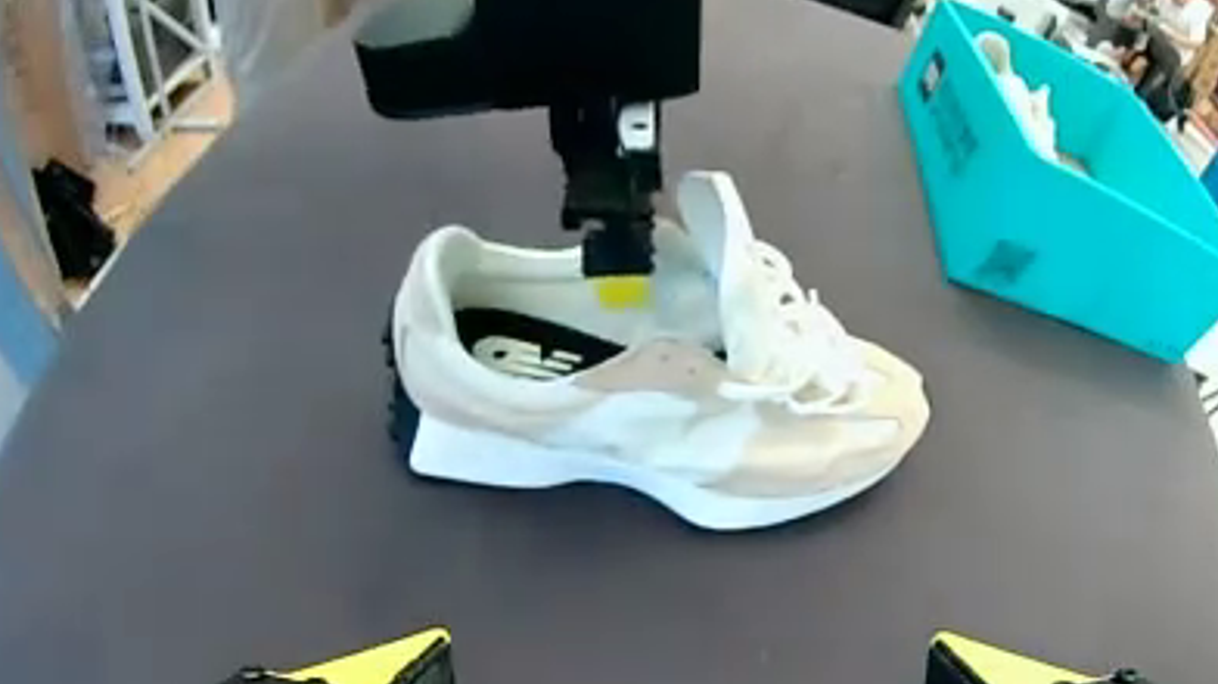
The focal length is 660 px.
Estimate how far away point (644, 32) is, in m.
0.164
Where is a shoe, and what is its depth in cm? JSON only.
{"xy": [722, 396], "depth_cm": 28.2}
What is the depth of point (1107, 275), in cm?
47.2
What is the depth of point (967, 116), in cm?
50.8
